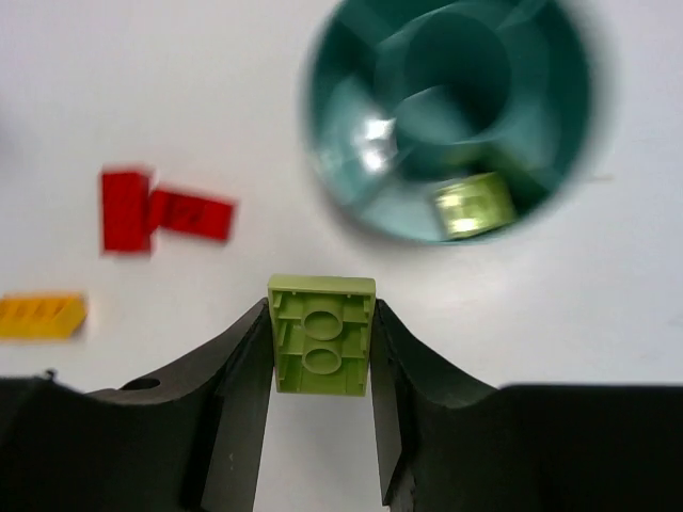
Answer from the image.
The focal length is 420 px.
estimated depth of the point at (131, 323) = 32.6 centimeters.
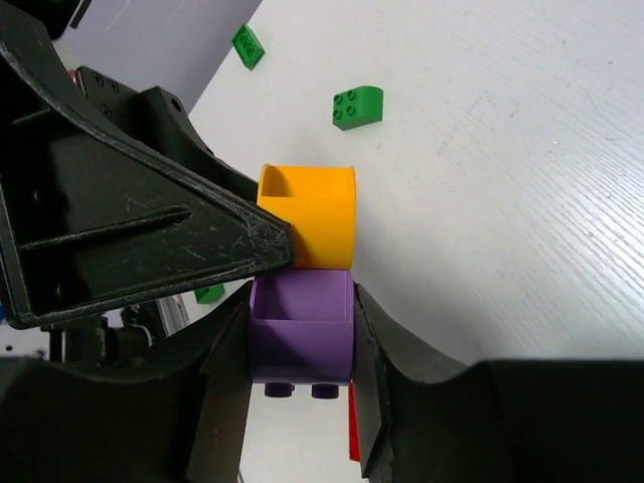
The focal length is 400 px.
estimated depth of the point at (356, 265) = 37.9 centimeters.
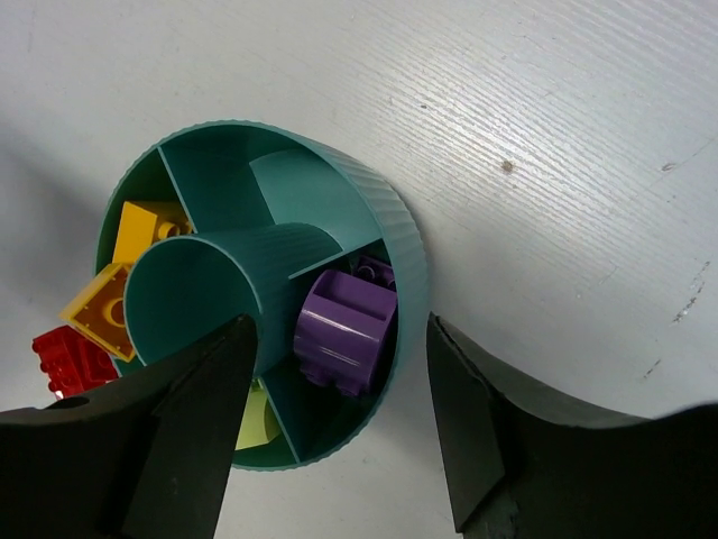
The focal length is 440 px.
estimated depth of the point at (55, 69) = 31.2 centimeters.
